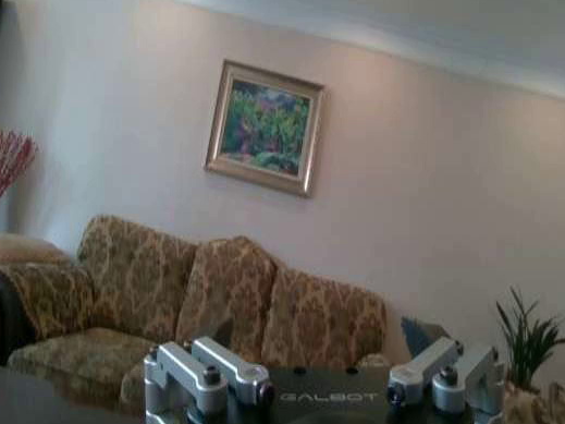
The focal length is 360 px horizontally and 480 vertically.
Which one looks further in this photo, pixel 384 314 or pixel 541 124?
pixel 541 124

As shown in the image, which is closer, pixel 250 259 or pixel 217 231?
pixel 250 259

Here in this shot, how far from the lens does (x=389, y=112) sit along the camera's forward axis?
2.677 meters

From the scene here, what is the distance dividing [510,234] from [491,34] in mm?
1135

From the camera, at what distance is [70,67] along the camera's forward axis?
2832mm

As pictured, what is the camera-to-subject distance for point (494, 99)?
2648 mm

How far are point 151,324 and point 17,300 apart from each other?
0.704 meters

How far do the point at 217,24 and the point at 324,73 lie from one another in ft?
2.948

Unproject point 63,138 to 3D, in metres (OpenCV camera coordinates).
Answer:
(-1.676, -0.422, 2.786)

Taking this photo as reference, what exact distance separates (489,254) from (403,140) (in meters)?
0.899

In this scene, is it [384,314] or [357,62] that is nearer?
[384,314]

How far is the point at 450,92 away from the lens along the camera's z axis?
2669mm

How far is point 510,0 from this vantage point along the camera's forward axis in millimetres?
2276

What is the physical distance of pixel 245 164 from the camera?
269.6cm

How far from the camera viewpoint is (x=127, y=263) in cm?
234.5

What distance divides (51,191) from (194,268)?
1293 mm

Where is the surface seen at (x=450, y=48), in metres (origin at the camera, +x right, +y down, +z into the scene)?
(1.307, -0.956, 2.684)

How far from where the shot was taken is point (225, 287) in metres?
2.307

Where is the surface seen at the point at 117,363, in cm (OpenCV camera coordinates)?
(-80.2, 55.0, 175.6)

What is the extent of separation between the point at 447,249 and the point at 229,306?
5.282ft

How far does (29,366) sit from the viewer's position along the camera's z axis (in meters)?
1.649
